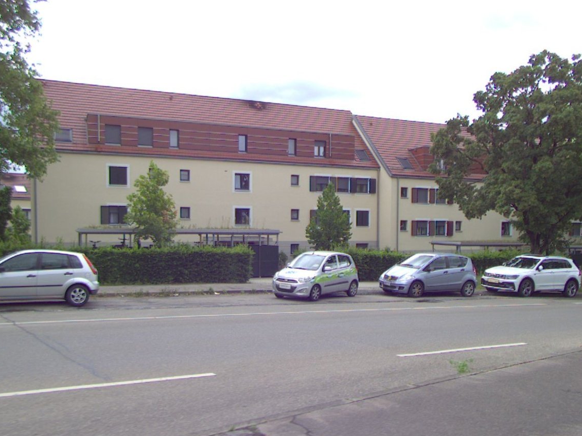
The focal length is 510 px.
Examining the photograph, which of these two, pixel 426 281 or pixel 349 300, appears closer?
pixel 349 300

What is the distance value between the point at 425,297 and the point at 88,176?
2773cm

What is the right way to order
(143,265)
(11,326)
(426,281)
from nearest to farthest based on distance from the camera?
1. (11,326)
2. (426,281)
3. (143,265)

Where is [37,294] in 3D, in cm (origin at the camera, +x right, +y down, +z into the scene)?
(-656, 190, 1267)

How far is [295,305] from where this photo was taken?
1381cm

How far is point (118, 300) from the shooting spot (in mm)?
13705

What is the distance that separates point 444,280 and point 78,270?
13.1m

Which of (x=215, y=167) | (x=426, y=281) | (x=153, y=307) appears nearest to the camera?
(x=153, y=307)

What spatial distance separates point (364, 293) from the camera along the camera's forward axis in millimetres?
17934

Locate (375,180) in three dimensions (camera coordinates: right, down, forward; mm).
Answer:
(7524, -3190, 46567)

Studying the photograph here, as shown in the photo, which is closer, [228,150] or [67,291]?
[67,291]

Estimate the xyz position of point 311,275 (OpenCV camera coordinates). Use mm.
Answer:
(644, 1798, 16420)

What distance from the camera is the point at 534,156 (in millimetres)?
27578

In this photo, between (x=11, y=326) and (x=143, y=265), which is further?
(x=143, y=265)

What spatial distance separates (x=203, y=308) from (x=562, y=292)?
15116 mm

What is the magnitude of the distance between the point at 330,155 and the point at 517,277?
25805 mm

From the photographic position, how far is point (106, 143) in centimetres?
3699

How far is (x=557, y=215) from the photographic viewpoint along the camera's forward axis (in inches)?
1087

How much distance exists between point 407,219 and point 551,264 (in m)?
24.0

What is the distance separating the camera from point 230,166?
4085 centimetres

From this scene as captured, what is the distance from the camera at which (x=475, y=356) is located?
746 cm

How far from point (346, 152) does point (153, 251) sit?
26.6 meters

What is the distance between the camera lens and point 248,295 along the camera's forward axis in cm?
1590
